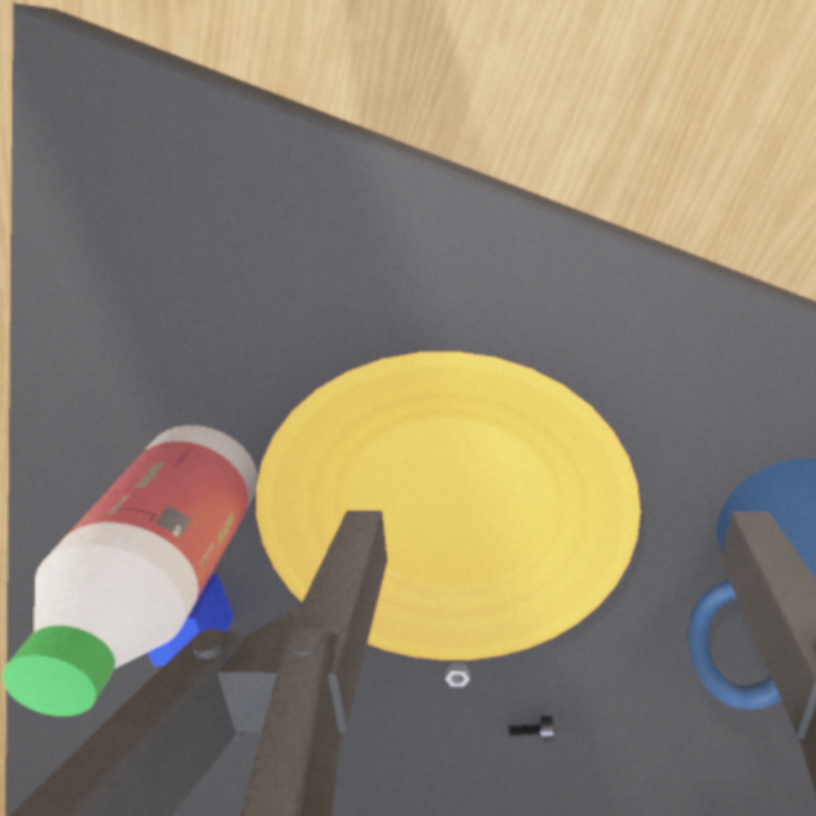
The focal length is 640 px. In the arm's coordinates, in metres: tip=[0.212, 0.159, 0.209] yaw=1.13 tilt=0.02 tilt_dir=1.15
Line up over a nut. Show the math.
Nut: pixel (459, 677)
Spot straight below the gripper: (521, 290)
Offset right in the image ≈ -0.036 m
Offset up in the image ≈ -0.249 m
Image right, in the arm's axes = (cos(yaw), sin(yaw)) = (cos(1.13), sin(1.13)) = (0.427, 0.904)
Image up, in the arm's axes = (-sin(yaw), cos(yaw)) = (-0.904, 0.427)
Move = offset right × image right + offset up × image up = -0.036 × (0.427, 0.904) + (-0.249) × (-0.904, 0.427) = (0.210, -0.139) m
Target = tip + move = (0.212, 0.159) + (0.210, -0.139) = (0.422, 0.020) m
Length of the move = √(0.210² + (-0.139)²) = 0.252 m
Lined up already (within 0.02 m)? 0.252 ≥ 0.02, so no
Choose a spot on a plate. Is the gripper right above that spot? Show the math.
Plate: pixel (456, 500)
Spot straight below the gripper: (521, 290)
Offset right in the image ≈ -0.033 m
Offset up in the image ≈ -0.112 m
Image right, in the arm's axes = (cos(yaw), sin(yaw)) = (cos(1.13), sin(1.13)) = (0.427, 0.904)
Image up, in the arm's axes = (-sin(yaw), cos(yaw)) = (-0.904, 0.427)
Move = offset right × image right + offset up × image up = -0.033 × (0.427, 0.904) + (-0.112) × (-0.904, 0.427) = (0.087, -0.078) m
Target = tip + move = (0.212, 0.159) + (0.087, -0.078) = (0.299, 0.081) m
Length of the move = √(0.087² + (-0.078)²) = 0.117 m
Lined up (within 0.02 m)? 0.117 ≥ 0.02, so no
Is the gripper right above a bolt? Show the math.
Bolt: pixel (536, 730)
Spot straight below the gripper: (521, 290)
Offset right in the image ≈ 0.012 m
Offset up in the image ≈ -0.290 m
Image right, in the arm's axes = (cos(yaw), sin(yaw)) = (cos(1.13), sin(1.13)) = (0.427, 0.904)
Image up, in the arm's axes = (-sin(yaw), cos(yaw)) = (-0.904, 0.427)
Move = offset right × image right + offset up × image up = 0.012 × (0.427, 0.904) + (-0.290) × (-0.904, 0.427) = (0.267, -0.113) m
Target = tip + move = (0.212, 0.159) + (0.267, -0.113) = (0.479, 0.046) m
Length of the move = √(0.267² + (-0.113)²) = 0.290 m
Lined up (within 0.02 m)? 0.290 ≥ 0.02, so no
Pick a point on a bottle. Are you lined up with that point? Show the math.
Bottle: pixel (131, 568)
Spot straight below the gripper: (521, 290)
Offset right in the image ≈ -0.148 m
Offset up in the image ≈ -0.075 m
Image right, in the arm's axes = (cos(yaw), sin(yaw)) = (cos(1.13), sin(1.13)) = (0.427, 0.904)
Image up, in the arm's axes = (-sin(yaw), cos(yaw)) = (-0.904, 0.427)
Move = offset right × image right + offset up × image up = -0.148 × (0.427, 0.904) + (-0.075) × (-0.904, 0.427) = (0.005, -0.166) m
Target = tip + move = (0.212, 0.159) + (0.005, -0.166) = (0.217, -0.007) m
Length of the move = √(0.005² + (-0.166)²) = 0.166 m
Lined up (within 0.02 m)? 0.166 ≥ 0.02, so no
